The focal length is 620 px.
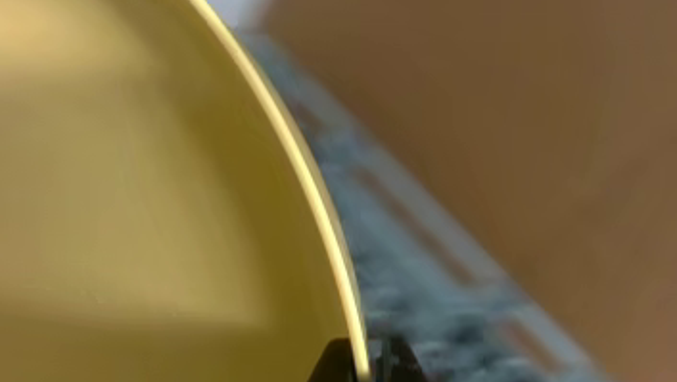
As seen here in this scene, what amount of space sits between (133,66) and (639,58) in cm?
46.2

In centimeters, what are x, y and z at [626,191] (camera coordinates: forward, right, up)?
(52.4, 24.6, 0.0)

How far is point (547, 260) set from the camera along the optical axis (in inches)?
23.12

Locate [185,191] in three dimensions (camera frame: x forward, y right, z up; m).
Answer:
(0.131, -0.032, 0.000)

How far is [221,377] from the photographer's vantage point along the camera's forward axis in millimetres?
129

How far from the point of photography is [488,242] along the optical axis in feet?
2.034

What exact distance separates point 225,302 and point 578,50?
468 millimetres

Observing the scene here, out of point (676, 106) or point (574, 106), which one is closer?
point (676, 106)

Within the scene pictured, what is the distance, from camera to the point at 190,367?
0.433 feet

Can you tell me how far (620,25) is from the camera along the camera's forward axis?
0.488 m

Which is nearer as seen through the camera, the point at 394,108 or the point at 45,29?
the point at 45,29

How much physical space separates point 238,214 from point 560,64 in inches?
18.34

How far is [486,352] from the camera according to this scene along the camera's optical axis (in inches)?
21.33

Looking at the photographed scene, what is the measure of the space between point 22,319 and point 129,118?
53 mm

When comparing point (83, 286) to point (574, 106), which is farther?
point (574, 106)

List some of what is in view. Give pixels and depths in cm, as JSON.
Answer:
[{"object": "pale yellow plate", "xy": [14, 185], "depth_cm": 14.2}]

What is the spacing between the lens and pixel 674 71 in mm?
474

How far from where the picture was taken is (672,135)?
1.603ft
